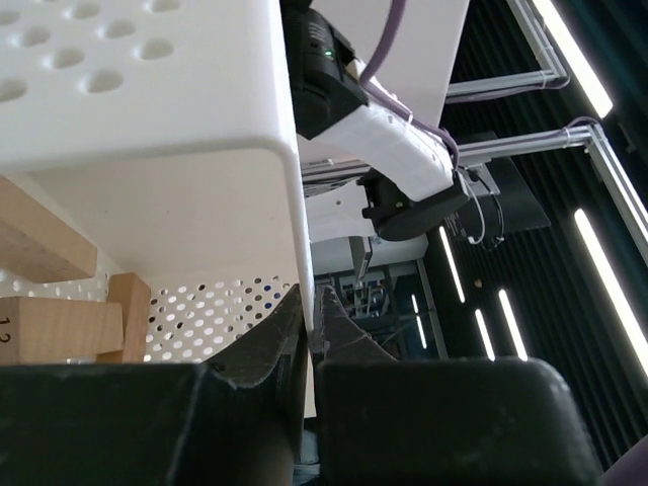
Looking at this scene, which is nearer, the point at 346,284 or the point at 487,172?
the point at 487,172

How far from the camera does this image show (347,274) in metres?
6.223

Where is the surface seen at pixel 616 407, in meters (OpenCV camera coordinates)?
(1.994, 1.095, 2.703)

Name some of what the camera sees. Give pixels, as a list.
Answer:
- box wall [289, 203]

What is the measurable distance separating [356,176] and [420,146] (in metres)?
0.532

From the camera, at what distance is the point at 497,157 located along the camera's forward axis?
102.3cm

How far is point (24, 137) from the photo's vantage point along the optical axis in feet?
0.209

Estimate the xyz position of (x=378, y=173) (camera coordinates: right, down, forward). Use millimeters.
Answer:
(64, -94, 499)

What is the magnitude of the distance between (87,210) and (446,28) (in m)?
0.658

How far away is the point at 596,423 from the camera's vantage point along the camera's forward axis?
294.2cm

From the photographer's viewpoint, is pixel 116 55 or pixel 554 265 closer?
pixel 116 55

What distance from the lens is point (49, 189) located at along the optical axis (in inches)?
6.86

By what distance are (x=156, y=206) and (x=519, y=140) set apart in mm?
922

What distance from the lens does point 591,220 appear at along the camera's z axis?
2698 mm

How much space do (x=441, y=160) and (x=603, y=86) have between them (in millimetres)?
2630

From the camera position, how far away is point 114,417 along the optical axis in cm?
3.1

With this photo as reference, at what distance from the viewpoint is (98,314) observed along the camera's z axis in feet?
0.653

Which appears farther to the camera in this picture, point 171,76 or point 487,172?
point 487,172
